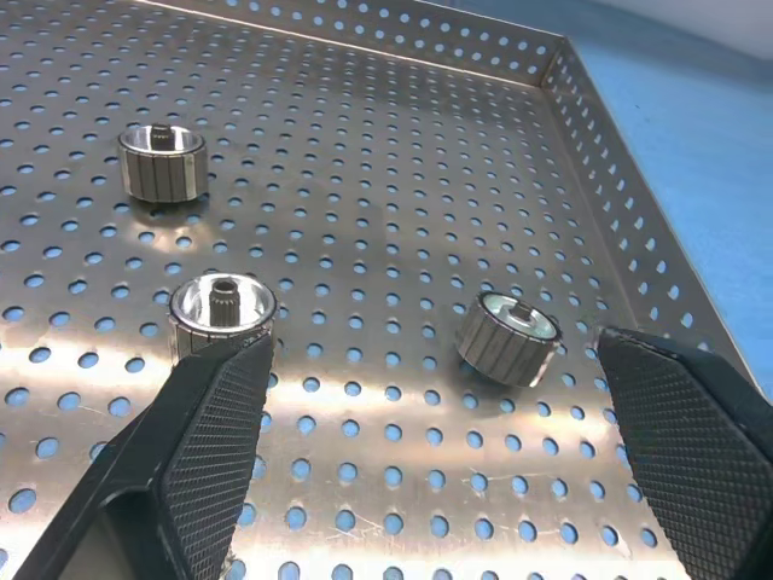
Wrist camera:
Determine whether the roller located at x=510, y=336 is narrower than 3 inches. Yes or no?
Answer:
yes
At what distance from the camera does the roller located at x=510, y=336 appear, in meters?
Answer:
Around 0.169 meters.
